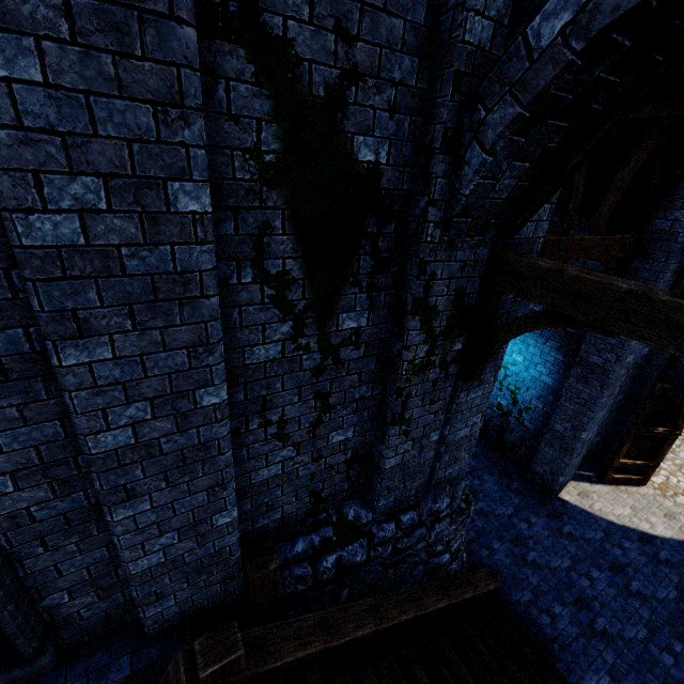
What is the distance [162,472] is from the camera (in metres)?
2.85

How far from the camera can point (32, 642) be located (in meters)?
2.98

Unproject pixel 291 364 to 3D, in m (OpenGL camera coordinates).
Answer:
(-0.50, -0.23, -3.40)

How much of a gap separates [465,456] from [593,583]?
17.3 ft

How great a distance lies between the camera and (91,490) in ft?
9.53

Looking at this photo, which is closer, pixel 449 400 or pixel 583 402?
pixel 449 400

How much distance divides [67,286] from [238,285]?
1.11 m

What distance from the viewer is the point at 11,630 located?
2783mm

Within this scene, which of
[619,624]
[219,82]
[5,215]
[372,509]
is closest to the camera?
[5,215]

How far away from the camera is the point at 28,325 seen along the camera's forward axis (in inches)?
87.0

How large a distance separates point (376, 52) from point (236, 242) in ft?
5.78

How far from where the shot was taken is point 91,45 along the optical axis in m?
1.64

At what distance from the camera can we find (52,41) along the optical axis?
5.16 ft

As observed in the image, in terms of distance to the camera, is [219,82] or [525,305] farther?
[525,305]

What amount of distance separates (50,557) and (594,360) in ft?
32.1

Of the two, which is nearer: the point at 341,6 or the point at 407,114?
the point at 341,6

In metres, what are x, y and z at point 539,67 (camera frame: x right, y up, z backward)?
(1.32, 1.84, -2.29)

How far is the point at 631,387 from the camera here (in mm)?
9680

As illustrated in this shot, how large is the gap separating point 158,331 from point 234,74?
175 cm

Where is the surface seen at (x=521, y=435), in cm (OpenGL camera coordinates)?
(532, -278, -1016)

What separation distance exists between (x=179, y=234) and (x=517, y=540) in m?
9.78

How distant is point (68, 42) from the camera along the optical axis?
1600mm

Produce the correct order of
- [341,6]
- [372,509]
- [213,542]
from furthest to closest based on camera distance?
[372,509], [213,542], [341,6]
